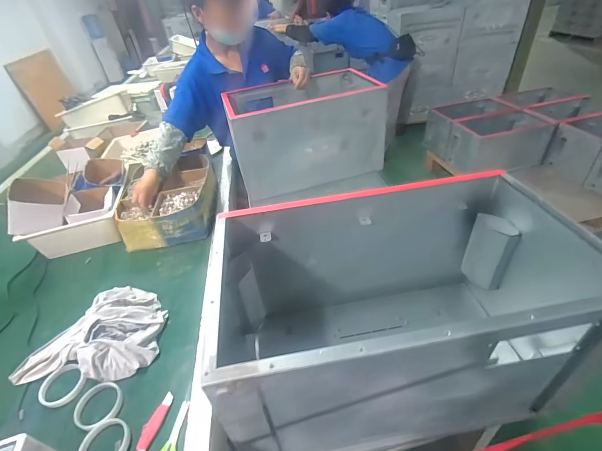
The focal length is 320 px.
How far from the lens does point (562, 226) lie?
0.496 m

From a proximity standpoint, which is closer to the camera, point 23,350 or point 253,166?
point 23,350

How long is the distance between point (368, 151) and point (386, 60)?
1.473 meters

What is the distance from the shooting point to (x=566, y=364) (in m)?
0.448

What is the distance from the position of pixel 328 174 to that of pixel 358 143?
15.1cm

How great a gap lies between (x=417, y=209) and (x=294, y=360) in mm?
584

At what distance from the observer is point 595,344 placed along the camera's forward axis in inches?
16.23

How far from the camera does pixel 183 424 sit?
577 mm

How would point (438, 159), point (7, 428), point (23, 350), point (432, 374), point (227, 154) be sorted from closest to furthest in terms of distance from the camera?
point (432, 374)
point (7, 428)
point (23, 350)
point (227, 154)
point (438, 159)

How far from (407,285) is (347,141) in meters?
0.532

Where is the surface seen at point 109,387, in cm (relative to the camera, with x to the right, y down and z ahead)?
(-39.3, 33.4, 65.2)

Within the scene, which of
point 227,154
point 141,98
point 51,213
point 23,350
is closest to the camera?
point 23,350

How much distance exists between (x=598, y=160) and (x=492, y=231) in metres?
1.921

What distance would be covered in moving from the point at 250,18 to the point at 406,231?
1.001 m

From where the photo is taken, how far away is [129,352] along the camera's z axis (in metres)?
0.661

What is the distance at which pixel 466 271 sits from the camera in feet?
2.246

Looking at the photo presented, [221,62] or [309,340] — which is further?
[221,62]

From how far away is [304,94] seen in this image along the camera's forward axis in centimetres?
125.7

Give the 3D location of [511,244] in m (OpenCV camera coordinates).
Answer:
(0.386, 0.035, 0.582)

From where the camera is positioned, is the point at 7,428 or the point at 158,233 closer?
the point at 7,428

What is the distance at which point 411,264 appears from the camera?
85.3 centimetres

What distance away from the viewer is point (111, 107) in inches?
68.79

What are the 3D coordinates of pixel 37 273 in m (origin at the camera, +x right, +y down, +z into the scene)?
(-0.795, 0.146, 0.959)
